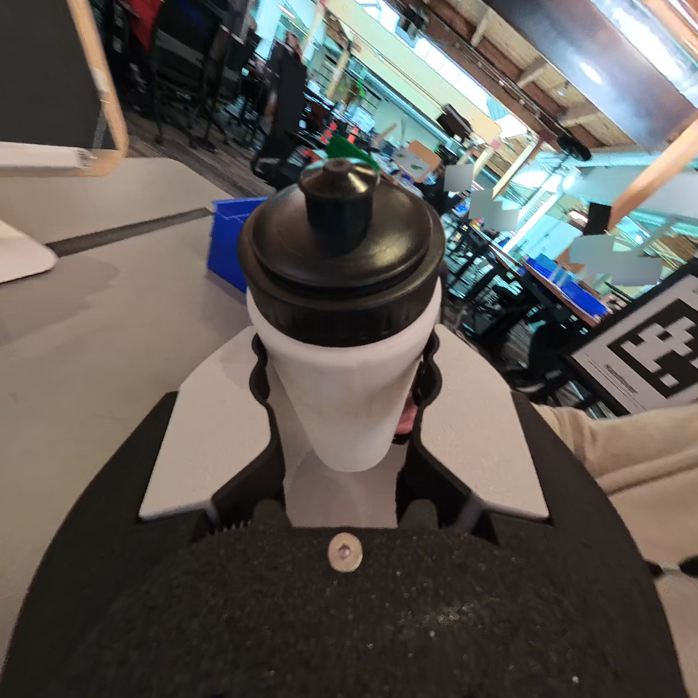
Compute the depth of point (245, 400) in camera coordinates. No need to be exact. approximately 8 cm
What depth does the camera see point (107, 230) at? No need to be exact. approximately 39 cm
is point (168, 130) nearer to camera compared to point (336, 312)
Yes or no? no
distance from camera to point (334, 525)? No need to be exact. approximately 28 cm
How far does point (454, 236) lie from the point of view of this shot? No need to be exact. approximately 484 cm
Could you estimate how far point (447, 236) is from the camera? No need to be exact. approximately 483 cm
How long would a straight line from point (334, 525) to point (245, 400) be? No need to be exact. approximately 25 cm
